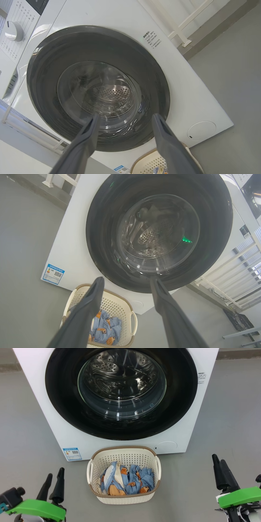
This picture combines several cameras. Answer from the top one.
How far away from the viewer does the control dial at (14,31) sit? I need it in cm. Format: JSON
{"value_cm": 35.6}
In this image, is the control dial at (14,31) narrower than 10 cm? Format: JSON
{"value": true}
